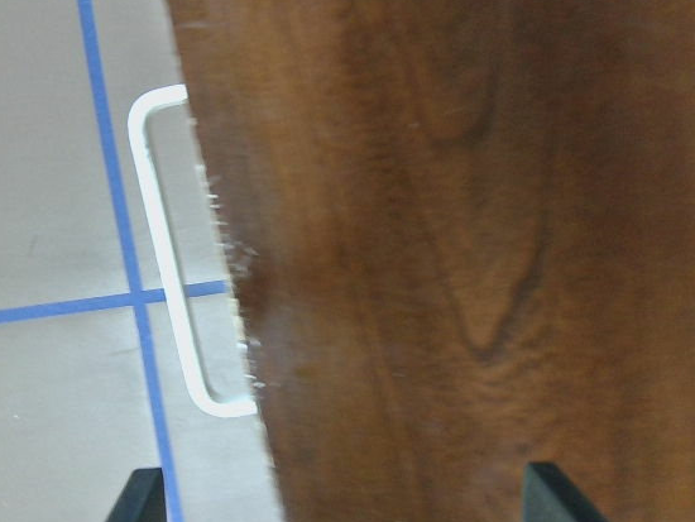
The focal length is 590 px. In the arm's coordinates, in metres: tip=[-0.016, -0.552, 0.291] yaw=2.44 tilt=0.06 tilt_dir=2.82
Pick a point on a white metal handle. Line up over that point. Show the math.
White metal handle: at (202, 392)
Going straight down, the gripper lands at: (314, 386)
Gap right in the picture ≈ -0.072 m
Gap up in the picture ≈ -0.066 m
Picture right, in the arm's axes = (cos(yaw), sin(yaw)) = (cos(2.44), sin(2.44)) = (-0.764, 0.645)
Picture up, in the arm's axes = (-sin(yaw), cos(yaw)) = (-0.645, -0.764)
Move = gap right × picture right + gap up × picture up = -0.072 × (-0.764, 0.645) + (-0.066) × (-0.645, -0.764) = (0.098, 0.004) m
Goal = tip + move = (-0.016, -0.552) + (0.098, 0.004) = (0.082, -0.548) m
Distance to move = √(0.098² + 0.004²) = 0.098 m
Already lined up (within 0.02 m)? 0.098 ≥ 0.02, so no
